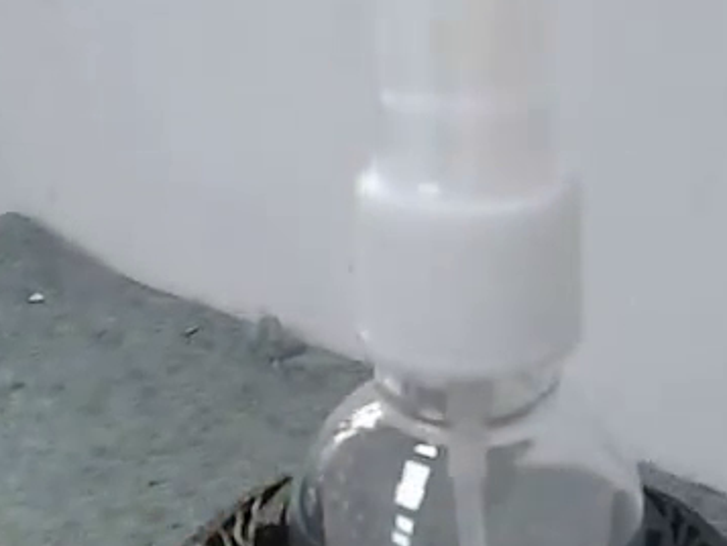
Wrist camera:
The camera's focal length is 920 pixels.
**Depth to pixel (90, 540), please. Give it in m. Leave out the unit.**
0.354

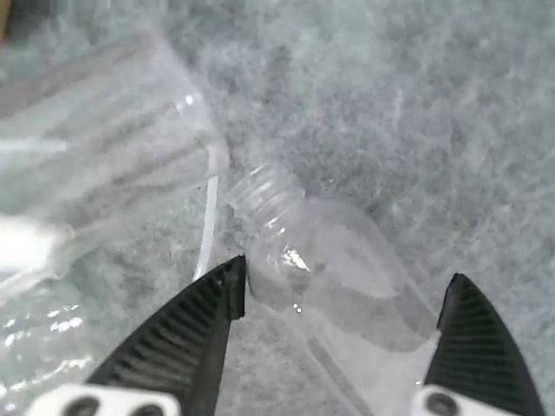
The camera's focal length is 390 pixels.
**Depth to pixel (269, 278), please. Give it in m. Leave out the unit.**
0.131

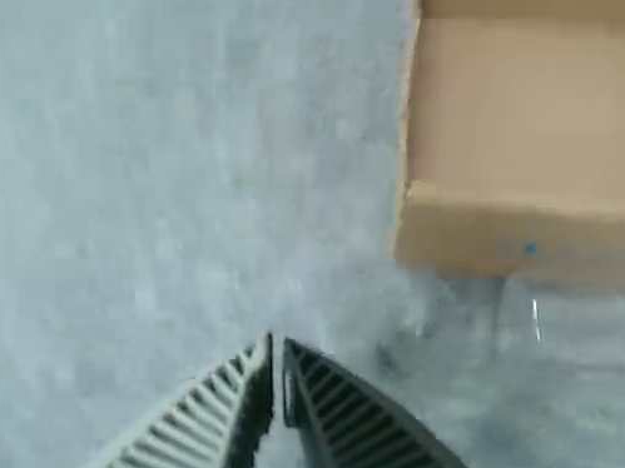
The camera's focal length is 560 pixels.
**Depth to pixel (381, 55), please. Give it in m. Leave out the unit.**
0.248

